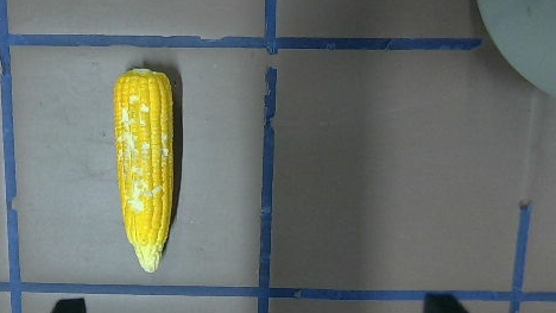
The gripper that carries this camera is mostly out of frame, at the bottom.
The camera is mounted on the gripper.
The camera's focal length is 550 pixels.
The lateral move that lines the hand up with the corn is 6.5 cm left.
